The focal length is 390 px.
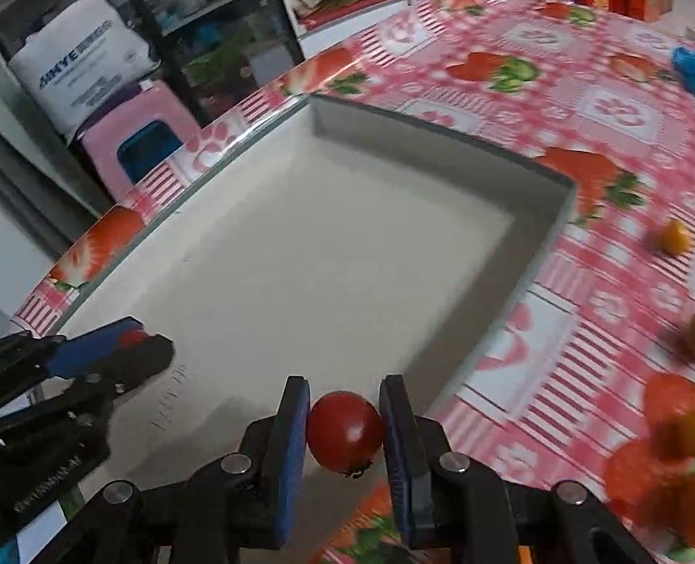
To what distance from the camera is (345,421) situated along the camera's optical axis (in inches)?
4.35

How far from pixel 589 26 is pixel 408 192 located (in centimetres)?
40.8

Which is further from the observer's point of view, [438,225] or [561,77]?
[561,77]

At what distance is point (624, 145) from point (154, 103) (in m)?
1.035

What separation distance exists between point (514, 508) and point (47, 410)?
15.0 centimetres

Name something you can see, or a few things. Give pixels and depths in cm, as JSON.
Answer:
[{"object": "strawberry-print tablecloth", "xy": [608, 110], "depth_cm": 25.6}]

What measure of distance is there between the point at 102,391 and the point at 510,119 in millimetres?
316

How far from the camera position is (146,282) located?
251 mm

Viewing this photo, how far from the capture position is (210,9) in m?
1.066

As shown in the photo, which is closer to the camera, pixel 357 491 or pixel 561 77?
pixel 357 491

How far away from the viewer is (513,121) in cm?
26.9

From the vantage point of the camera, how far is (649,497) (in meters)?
0.114

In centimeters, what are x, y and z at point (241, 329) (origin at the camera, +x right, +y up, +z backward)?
(-5.9, -2.6, -21.2)

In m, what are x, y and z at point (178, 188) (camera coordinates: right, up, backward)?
(-0.133, 0.075, -0.286)

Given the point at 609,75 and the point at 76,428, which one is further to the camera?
the point at 609,75

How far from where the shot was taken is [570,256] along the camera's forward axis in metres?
0.193

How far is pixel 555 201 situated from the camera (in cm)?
18.6

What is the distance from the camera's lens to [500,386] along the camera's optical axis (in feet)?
0.540
